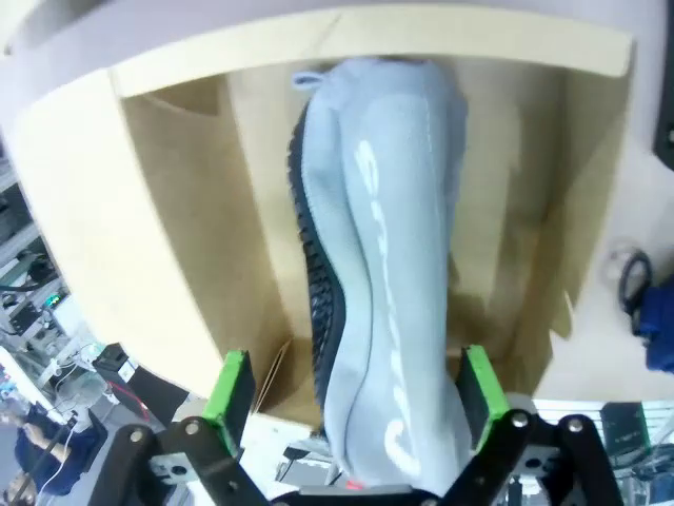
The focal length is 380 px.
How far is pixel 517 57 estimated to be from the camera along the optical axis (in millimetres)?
85

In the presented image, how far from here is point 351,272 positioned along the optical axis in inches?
7.59

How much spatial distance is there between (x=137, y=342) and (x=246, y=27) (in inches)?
10.64

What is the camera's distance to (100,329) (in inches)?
12.74

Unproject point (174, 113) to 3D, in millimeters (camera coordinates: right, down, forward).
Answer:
(-79, -71, 162)

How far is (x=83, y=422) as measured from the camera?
5.733 ft

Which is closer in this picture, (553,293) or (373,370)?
(553,293)

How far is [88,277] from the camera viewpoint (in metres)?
0.264

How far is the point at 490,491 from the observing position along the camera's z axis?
74 millimetres

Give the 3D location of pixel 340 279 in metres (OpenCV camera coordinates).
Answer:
(0.002, 0.011, 0.202)

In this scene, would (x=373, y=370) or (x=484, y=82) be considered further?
(x=373, y=370)

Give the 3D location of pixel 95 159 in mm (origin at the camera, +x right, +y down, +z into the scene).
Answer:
(-125, -52, 163)

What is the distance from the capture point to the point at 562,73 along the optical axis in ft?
0.482

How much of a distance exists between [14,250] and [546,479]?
1.954 metres

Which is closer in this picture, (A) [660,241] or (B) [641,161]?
(B) [641,161]

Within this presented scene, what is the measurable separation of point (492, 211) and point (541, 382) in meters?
0.101

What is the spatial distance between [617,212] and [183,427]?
24.1 cm

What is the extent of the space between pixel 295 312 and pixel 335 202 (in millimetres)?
143

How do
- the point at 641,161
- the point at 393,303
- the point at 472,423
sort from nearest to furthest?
the point at 472,423 → the point at 393,303 → the point at 641,161

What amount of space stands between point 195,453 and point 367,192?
0.103 meters

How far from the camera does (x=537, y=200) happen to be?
7.63 inches

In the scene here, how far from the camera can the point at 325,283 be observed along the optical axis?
0.211 m

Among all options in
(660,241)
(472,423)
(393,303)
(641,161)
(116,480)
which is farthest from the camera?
(660,241)
